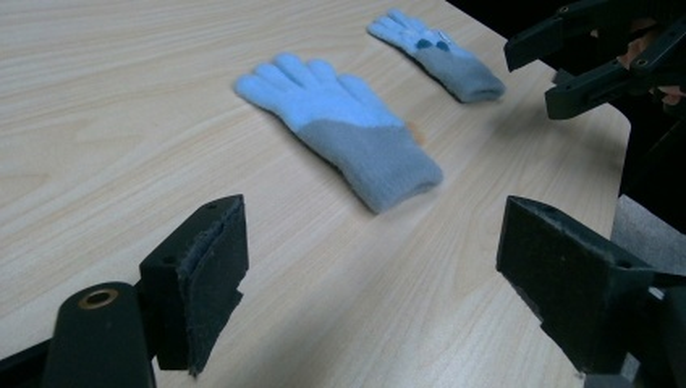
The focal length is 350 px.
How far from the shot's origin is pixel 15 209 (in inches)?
5.33

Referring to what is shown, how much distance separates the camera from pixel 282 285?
148 millimetres

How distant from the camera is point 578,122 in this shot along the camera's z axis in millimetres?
331

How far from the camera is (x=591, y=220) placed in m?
0.240

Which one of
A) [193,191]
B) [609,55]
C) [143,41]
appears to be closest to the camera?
[193,191]

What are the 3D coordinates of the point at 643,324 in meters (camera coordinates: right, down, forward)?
(0.055, 0.024, 0.063)

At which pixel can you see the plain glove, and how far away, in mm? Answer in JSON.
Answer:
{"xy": [340, 131], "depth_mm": 195}

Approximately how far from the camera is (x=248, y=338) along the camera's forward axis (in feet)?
0.431

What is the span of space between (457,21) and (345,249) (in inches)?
13.68

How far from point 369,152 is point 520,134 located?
0.162 metres

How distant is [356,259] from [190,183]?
86mm

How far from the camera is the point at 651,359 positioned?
0.060 meters

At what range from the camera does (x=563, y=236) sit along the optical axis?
0.075m

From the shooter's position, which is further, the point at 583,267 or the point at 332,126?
the point at 332,126

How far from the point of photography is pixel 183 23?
24.1 cm

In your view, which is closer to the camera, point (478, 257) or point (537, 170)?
point (478, 257)

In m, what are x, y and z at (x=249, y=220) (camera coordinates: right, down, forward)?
(-0.043, 0.012, 0.163)

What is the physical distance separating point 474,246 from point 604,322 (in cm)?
12.9
